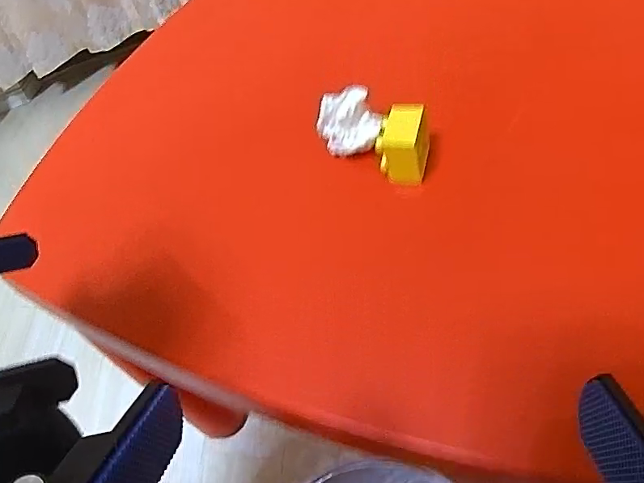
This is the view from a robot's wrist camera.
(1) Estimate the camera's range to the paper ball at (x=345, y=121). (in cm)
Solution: approx. 29.1 centimeters
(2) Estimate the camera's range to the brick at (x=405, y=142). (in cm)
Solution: approx. 26.6 centimeters
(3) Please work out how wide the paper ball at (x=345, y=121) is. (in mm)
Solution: approx. 39 millimeters
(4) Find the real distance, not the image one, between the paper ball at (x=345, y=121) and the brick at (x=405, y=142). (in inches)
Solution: approx. 1.8 inches
